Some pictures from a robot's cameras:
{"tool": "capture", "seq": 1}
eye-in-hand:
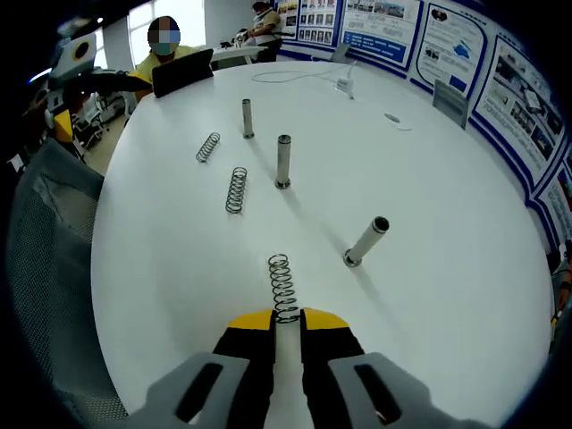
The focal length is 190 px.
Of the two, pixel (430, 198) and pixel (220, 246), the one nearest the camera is pixel (220, 246).
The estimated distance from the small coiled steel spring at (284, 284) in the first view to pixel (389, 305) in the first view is 4 inches.
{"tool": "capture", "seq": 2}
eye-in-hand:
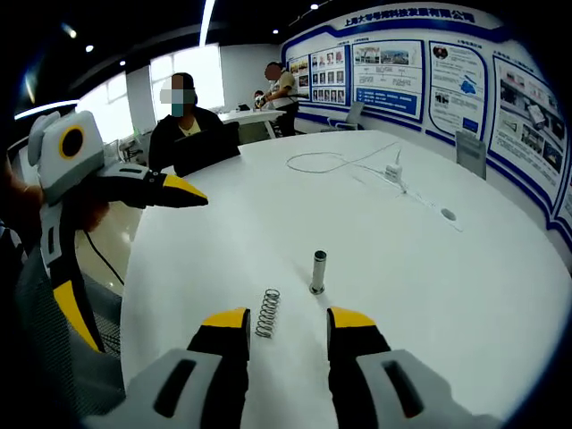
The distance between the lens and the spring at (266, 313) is 7 inches.
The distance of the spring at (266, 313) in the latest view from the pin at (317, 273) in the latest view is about 3 inches.
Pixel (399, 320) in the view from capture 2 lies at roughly 6 inches from the camera.
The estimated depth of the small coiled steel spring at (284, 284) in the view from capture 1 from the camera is 6 inches.
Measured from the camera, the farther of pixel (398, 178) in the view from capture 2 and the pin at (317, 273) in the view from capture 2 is pixel (398, 178) in the view from capture 2.
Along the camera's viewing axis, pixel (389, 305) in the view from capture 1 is 5 inches out.
